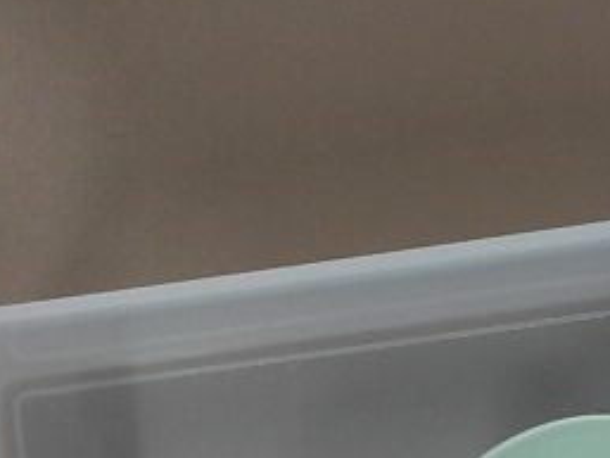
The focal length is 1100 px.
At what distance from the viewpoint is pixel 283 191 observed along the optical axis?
392mm

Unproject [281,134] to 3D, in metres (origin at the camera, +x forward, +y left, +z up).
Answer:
(0.396, 0.008, 0.033)

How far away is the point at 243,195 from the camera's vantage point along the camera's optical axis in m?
0.394

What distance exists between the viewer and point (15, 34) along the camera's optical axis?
417mm

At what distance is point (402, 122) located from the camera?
390 millimetres

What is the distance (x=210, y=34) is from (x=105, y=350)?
0.117m

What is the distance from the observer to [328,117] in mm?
394

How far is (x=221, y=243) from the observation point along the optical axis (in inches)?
15.47

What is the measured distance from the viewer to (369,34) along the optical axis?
15.63 inches

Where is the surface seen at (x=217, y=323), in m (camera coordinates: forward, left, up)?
(0.365, 0.028, -0.031)

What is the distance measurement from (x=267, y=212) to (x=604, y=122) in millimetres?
121

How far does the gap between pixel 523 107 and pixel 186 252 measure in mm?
128

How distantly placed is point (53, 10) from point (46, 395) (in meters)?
0.137

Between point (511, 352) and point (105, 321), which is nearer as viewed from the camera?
point (105, 321)

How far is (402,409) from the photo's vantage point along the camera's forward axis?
0.372 meters

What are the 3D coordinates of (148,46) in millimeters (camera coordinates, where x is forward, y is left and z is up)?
(409, 54, 64)

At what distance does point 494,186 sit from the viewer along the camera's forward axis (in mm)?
381

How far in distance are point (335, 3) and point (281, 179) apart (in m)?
0.065

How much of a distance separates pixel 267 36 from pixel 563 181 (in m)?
0.116
